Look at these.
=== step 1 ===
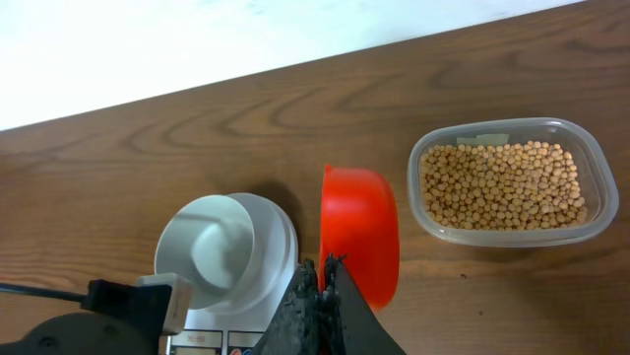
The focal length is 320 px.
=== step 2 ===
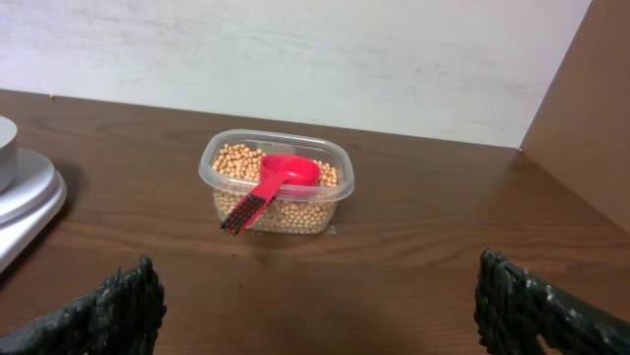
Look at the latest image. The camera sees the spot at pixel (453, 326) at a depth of 27.7 centimeters.
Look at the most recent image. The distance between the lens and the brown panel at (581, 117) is 55.0 centimeters.
